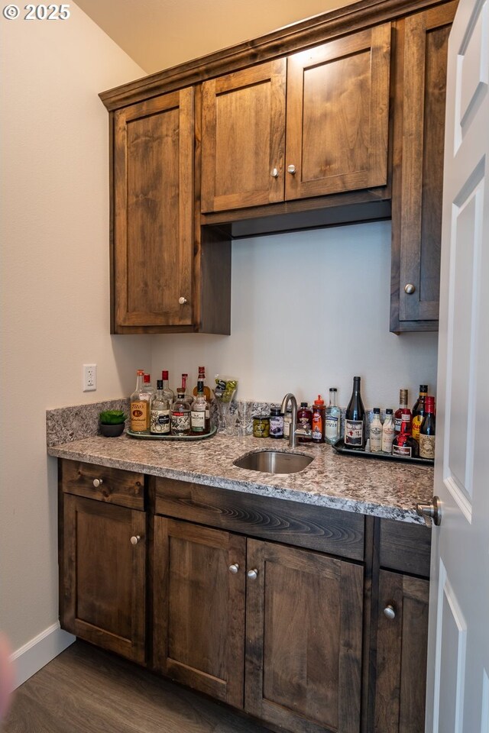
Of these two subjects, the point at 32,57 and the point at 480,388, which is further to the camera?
the point at 32,57

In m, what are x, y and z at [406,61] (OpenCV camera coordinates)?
(0.53, -0.99, 1.30)

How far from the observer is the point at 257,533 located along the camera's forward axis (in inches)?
50.4

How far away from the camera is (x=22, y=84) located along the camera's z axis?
1523mm

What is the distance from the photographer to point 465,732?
2.24ft

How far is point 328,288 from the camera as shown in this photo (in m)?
1.81

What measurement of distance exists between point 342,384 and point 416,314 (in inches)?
21.3

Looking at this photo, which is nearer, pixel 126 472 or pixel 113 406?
pixel 126 472

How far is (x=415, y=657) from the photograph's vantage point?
1066 mm

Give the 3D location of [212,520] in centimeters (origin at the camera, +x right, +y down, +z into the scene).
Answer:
(-11, 52, 135)

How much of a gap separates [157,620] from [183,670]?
7.3 inches

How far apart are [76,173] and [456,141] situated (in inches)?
60.7

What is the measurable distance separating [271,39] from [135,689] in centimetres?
252

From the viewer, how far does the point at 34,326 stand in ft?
5.24

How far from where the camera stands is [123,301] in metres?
1.92

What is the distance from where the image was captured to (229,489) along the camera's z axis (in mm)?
1292

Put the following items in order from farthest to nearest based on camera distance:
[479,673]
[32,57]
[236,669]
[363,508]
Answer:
[32,57] → [236,669] → [363,508] → [479,673]

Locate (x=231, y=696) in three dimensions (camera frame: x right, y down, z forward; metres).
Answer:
(-0.04, 1.09, 1.32)

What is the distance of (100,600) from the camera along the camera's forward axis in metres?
1.60

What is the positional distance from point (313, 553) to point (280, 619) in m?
0.25

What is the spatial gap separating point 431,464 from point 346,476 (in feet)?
1.17

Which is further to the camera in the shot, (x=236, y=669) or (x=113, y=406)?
(x=113, y=406)

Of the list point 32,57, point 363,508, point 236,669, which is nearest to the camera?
point 363,508
